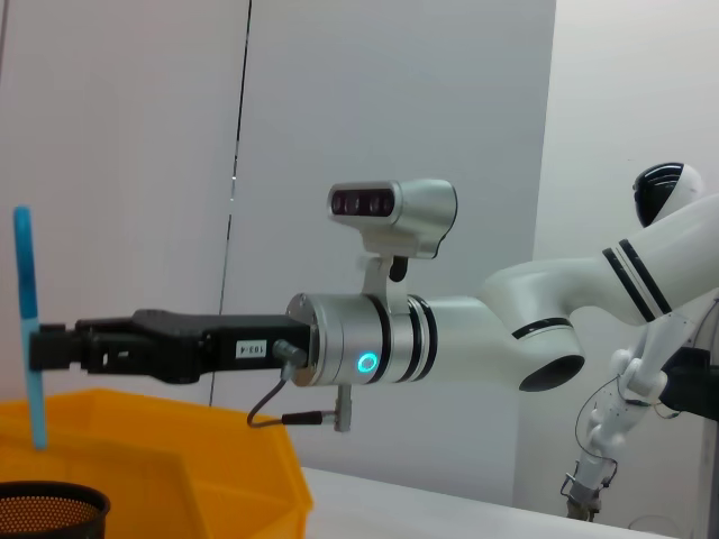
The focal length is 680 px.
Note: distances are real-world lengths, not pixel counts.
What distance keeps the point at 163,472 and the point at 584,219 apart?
218.0 centimetres

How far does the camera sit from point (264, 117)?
0.92 metres

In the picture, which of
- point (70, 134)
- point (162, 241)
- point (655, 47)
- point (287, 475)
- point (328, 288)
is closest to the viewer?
point (287, 475)

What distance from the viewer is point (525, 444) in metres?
2.40

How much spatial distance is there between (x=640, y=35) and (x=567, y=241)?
73.3 cm

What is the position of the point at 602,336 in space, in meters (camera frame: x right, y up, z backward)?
(0.858, -0.220, -2.360)

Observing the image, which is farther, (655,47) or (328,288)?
(655,47)

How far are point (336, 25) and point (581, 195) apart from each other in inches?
66.05

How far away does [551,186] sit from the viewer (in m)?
2.40

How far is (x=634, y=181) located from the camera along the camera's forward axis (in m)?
2.34

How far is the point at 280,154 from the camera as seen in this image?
36.04 inches

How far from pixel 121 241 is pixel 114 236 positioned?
14 mm

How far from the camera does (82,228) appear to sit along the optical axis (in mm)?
648

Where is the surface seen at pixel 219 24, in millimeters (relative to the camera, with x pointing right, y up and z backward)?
(-165, 309, -858)

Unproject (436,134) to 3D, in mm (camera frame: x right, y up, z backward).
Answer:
(108, 177, -876)

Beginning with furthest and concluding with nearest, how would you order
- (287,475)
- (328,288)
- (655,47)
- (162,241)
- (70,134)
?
(655,47) > (328,288) > (162,241) > (70,134) > (287,475)

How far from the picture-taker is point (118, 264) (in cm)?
70.4

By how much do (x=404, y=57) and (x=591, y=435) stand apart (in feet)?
4.72

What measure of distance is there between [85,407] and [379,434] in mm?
396

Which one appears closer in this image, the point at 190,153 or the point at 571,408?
the point at 190,153

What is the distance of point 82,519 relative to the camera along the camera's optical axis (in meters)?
0.38

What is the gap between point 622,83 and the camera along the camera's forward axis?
7.687ft

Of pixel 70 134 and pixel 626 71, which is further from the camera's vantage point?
pixel 626 71
